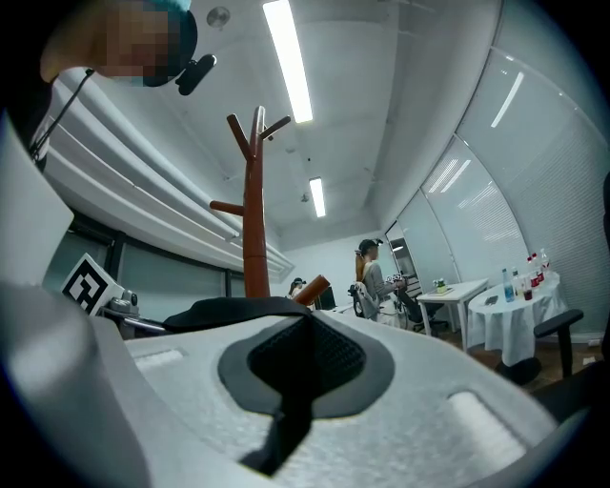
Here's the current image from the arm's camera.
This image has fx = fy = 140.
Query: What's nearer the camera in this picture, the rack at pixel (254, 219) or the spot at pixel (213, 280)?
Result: rack at pixel (254, 219)
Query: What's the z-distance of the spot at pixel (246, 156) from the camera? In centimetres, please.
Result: 24.5
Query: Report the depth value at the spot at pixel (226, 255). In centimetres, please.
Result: 203.4
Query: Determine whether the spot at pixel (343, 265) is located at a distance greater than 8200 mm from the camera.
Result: no
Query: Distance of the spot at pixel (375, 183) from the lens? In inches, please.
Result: 141.3
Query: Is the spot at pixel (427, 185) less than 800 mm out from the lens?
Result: no
